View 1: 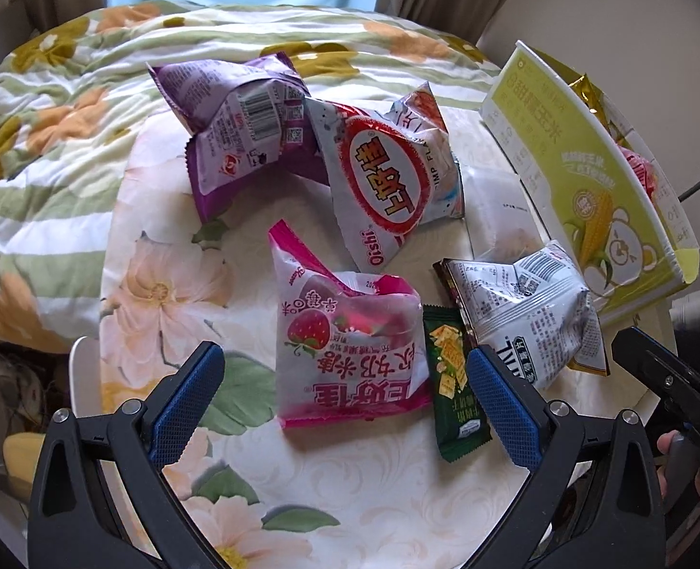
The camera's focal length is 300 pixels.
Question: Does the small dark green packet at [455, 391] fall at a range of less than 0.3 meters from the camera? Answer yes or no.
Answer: Yes

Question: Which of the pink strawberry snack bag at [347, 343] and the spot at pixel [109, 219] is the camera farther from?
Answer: The spot at pixel [109, 219]

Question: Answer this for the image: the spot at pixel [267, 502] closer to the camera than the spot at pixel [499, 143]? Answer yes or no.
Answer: Yes

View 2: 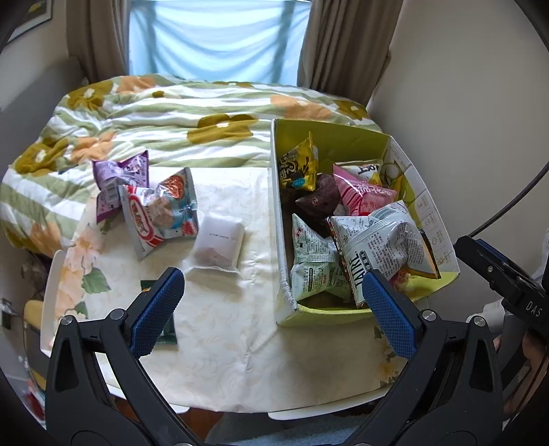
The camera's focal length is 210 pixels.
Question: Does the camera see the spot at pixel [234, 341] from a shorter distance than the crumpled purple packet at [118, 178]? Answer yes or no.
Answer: Yes

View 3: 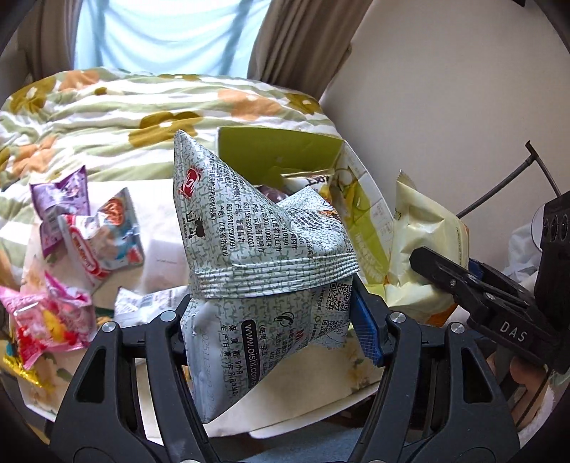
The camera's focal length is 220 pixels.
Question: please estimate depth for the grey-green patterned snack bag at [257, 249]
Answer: Approximately 0.075 meters

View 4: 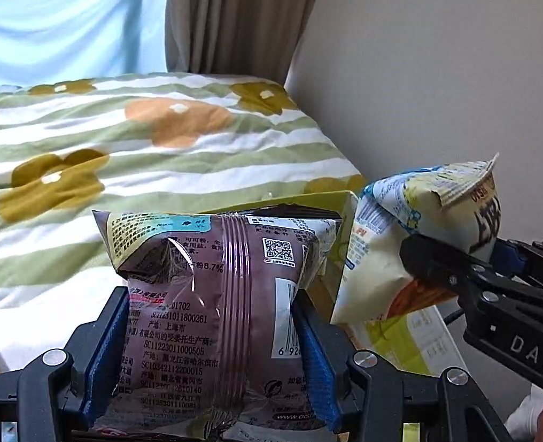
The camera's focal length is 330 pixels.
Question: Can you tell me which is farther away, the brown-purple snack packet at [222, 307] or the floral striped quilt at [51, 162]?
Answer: The floral striped quilt

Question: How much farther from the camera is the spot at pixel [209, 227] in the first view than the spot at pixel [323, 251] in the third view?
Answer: 0.112 meters

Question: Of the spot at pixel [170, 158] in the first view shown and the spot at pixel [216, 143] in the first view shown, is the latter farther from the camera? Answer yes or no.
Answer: No

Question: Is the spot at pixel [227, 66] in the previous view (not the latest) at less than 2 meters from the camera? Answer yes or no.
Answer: Yes

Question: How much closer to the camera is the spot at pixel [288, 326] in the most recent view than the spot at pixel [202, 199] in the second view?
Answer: 0.323 meters

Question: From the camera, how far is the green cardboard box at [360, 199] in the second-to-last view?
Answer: Approximately 0.435 meters

